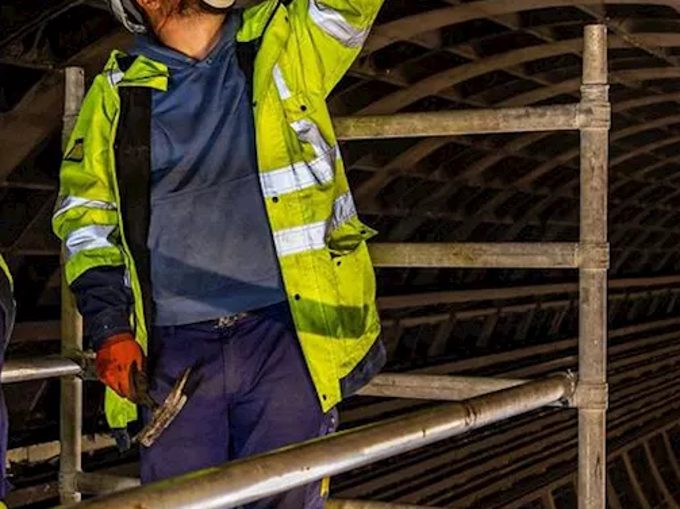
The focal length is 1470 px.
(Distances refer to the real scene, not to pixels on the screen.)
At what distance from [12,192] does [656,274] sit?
1653 centimetres

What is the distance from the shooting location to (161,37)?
3.59 m

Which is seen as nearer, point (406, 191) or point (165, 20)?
point (165, 20)

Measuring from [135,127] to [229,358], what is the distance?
0.59 meters

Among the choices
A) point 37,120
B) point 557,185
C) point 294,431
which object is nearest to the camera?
point 294,431

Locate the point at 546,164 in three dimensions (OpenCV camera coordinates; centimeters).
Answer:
(240, -106, 1731)

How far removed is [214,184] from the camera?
11.5 ft

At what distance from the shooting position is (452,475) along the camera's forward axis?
43.5ft

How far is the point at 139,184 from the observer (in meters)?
3.49

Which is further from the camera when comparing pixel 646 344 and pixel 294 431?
pixel 646 344

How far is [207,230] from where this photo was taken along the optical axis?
11.5ft

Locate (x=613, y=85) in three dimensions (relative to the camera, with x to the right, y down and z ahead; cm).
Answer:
(276, -172, 1513)

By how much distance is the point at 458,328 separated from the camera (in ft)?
58.4

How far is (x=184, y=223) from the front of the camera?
3.50 m

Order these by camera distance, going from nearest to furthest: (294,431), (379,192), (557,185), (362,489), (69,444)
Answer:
(294,431) < (69,444) < (362,489) < (379,192) < (557,185)

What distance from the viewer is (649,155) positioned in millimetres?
19431

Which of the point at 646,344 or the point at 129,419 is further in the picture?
the point at 646,344

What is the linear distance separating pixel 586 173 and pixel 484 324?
14.5 m

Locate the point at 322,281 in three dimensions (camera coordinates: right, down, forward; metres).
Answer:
(-0.04, 0.06, 3.41)

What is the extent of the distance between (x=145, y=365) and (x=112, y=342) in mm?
195

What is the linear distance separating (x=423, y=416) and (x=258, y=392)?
1.67 feet

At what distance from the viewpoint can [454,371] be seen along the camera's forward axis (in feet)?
51.2

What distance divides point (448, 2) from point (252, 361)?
7.66 metres
